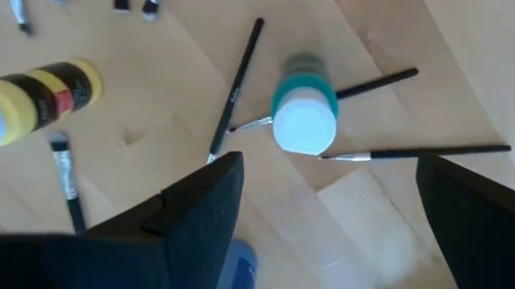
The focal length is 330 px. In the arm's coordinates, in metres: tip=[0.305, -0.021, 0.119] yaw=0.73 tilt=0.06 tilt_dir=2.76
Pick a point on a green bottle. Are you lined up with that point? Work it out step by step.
Green bottle: at (304, 117)
Where the gripper would land: (328, 128)
Offset right in the image ≈ -0.010 m
Offset up in the image ≈ 0.005 m
Image right, in the arm's axes = (cos(yaw), sin(yaw)) = (cos(0.73), sin(0.73)) = (0.745, 0.667)
Image up, in the arm's axes = (-sin(yaw), cos(yaw)) = (-0.667, 0.745)
Move = offset right × image right + offset up × image up = -0.010 × (0.745, 0.667) + 0.005 × (-0.667, 0.745) = (-0.011, -0.003) m
New position = tip + move = (0.305, -0.021) + (-0.011, -0.003) = (0.294, -0.024) m
Distance to move = √((-0.011)² + (-0.003)²) = 0.011 m
Lined up (within 0.02 m)? 0.011 < 0.02, so yes
